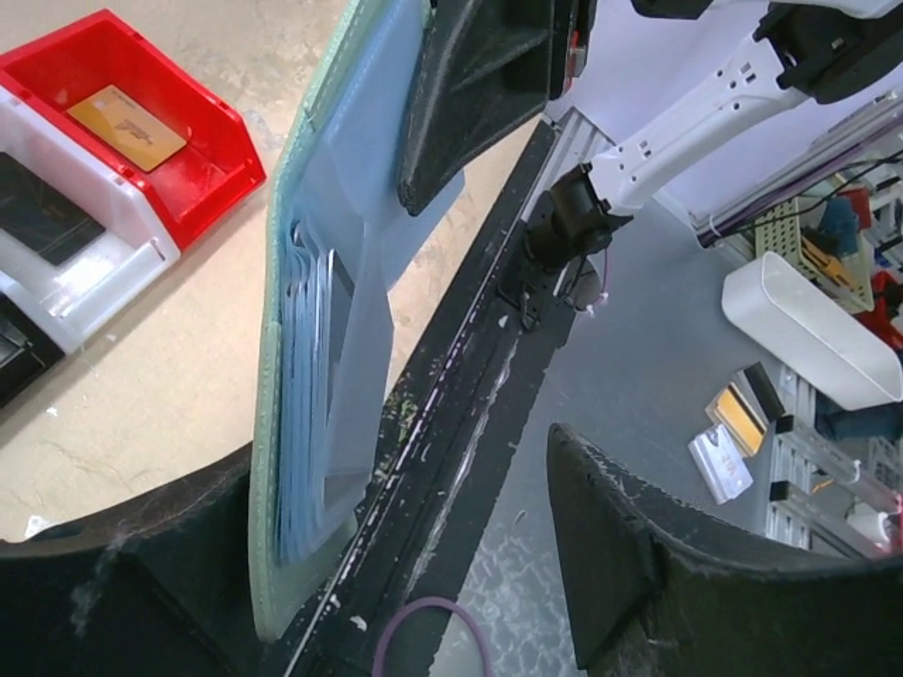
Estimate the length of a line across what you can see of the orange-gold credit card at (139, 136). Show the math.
Real size ≈ 8.9 cm
Opposite edges: (88, 97), (168, 158)
Apparent size = √((168 − 88)² + (158 − 97)²) = 101 px
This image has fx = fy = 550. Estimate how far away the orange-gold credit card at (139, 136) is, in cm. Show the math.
Depth = focal length × real size ÷ apparent size = 550 × 8.9 ÷ 101 = 48.5 cm
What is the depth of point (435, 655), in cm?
48.4
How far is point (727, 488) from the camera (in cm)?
71.0
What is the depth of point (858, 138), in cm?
70.9
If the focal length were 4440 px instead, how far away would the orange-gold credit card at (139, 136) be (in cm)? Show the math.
Depth = focal length × real size ÷ apparent size = 4440 × 8.9 ÷ 101 = 391.2 cm
